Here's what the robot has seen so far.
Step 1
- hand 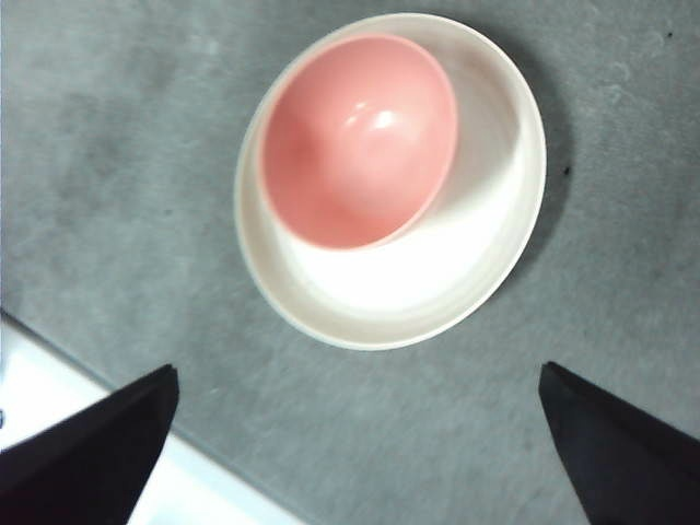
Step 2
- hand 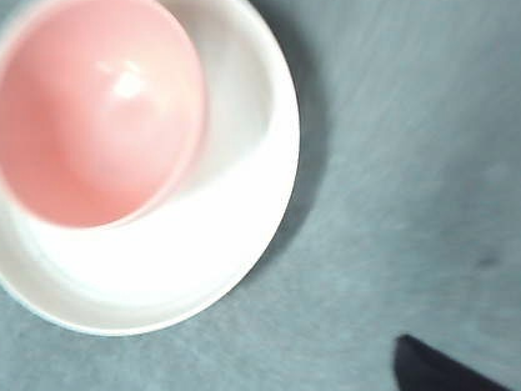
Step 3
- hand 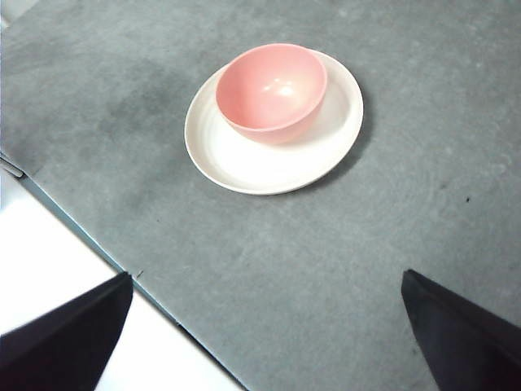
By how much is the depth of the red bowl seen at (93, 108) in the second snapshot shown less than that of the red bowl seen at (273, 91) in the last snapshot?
0.11 metres.

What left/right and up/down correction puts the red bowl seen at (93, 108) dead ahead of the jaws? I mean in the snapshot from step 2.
0.06 metres to the left, then 0.01 metres up.

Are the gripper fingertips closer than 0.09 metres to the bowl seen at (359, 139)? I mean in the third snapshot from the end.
No.

